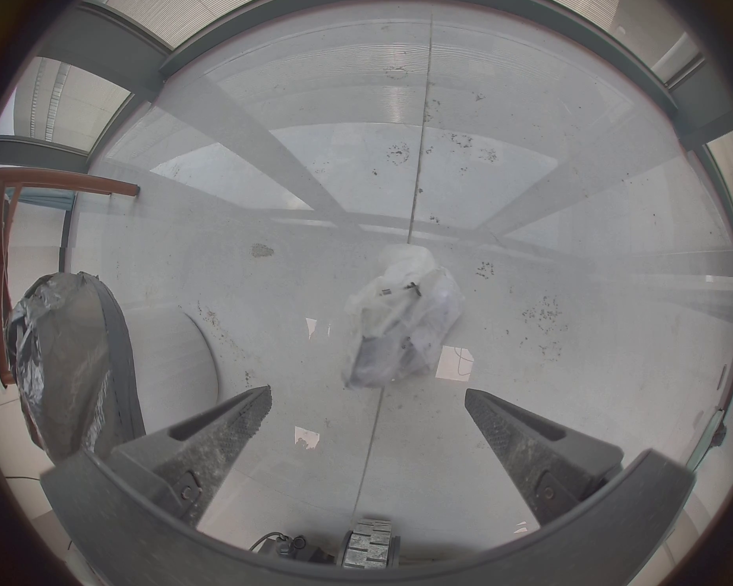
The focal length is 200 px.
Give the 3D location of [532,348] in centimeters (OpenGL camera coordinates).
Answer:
(13.9, -4.7, -13.8)

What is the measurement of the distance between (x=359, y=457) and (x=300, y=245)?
0.218 m

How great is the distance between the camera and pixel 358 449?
0.178 m

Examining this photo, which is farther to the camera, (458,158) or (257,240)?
(257,240)

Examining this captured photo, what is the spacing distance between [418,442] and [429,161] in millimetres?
244

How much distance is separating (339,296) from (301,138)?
15.4 centimetres

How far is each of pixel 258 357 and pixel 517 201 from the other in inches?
10.88

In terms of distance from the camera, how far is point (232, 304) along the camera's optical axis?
0.643ft

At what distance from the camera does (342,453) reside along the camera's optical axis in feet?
0.599

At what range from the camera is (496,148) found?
12.3 cm

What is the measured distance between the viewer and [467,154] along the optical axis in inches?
5.13

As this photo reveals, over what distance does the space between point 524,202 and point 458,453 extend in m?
0.228

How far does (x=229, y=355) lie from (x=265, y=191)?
184mm

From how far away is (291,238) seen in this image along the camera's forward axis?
17.2 cm

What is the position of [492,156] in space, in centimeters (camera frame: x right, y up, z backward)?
(9.9, 10.8, -12.5)

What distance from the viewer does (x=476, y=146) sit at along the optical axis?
0.418ft

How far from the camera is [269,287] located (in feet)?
0.597

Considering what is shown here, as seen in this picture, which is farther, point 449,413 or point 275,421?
point 275,421

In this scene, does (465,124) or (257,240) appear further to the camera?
(257,240)

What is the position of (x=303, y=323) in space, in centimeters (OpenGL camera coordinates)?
(-5.6, -2.7, -17.7)

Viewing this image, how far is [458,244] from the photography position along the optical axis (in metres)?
0.145
